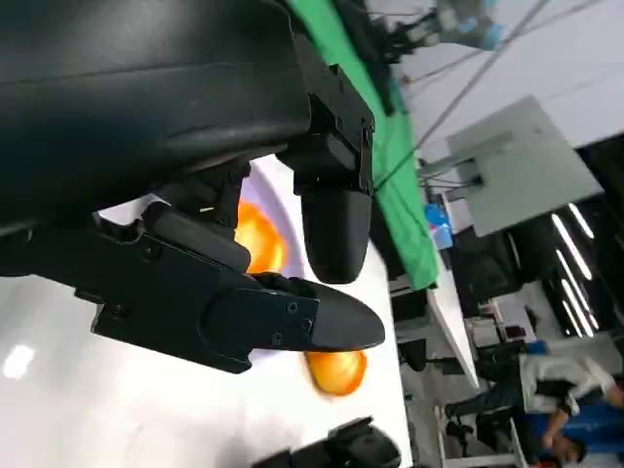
depth to the point at (122, 443): 209 millimeters
viewer distance to the point at (6, 337): 177 millimeters
straight-line distance the point at (285, 406) to the point at (6, 337): 239 millimeters
foreground pick, the point at (596, 101) vs the point at (429, 284): The point at (429, 284)
estimated depth of the point at (414, 114): 1721 millimeters
the point at (285, 406) distance from viewpoint: 355 millimeters
the point at (32, 298) camera depth: 192 millimeters
